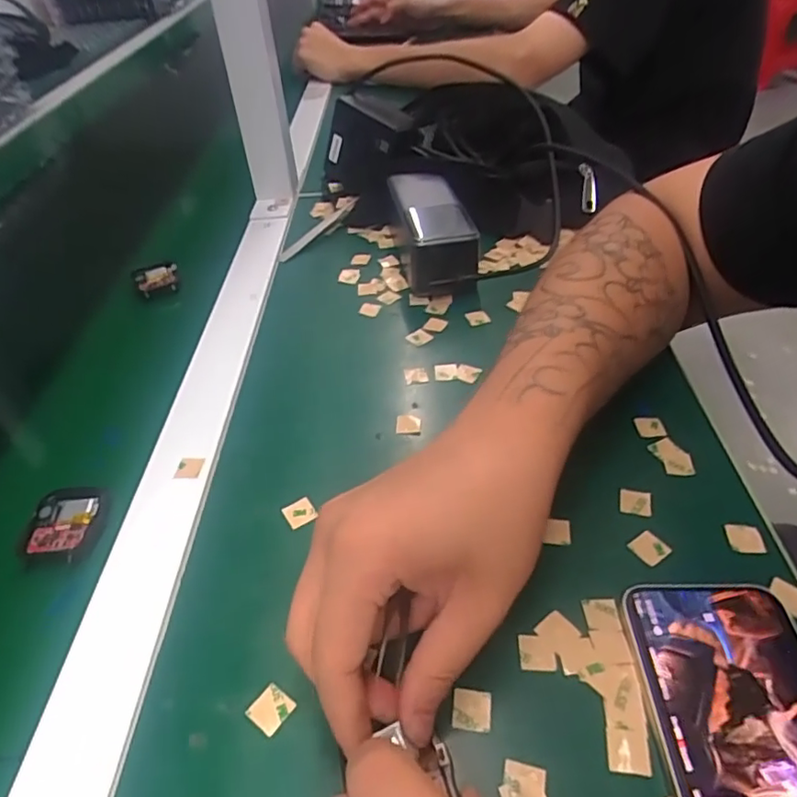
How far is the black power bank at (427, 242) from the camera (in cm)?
47.5
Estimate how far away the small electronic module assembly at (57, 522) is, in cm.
31.5
